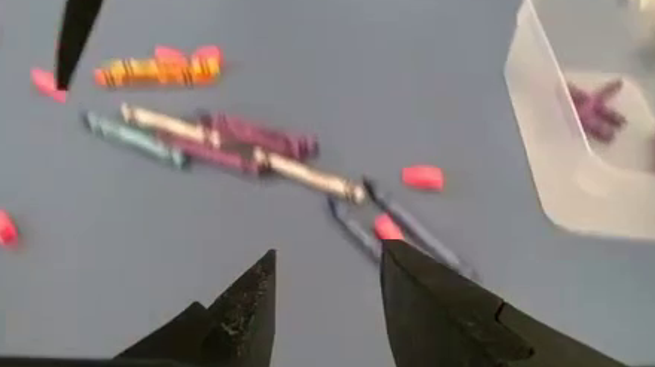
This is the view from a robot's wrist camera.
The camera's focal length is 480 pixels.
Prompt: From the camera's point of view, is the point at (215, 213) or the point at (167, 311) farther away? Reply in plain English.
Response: Comparing how far the point at (167, 311) and the point at (215, 213) are from the camera, the farther is the point at (215, 213).

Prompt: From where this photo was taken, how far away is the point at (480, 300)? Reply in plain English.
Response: The estimated depth of the point at (480, 300) from the camera is 7.8 centimeters.

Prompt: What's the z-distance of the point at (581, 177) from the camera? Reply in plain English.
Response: From where the picture was taken, the point at (581, 177) is about 28.8 centimeters away.

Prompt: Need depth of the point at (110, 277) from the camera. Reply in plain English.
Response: The point at (110, 277) has a depth from the camera of 26.5 centimeters.

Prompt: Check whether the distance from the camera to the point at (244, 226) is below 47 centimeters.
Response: Yes

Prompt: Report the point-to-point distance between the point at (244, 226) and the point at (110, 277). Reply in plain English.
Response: Straight-line distance, the point at (244, 226) to the point at (110, 277): 8.4 centimeters.

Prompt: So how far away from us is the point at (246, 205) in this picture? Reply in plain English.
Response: Seen from the camera, the point at (246, 205) lies at a depth of 30.6 centimeters.

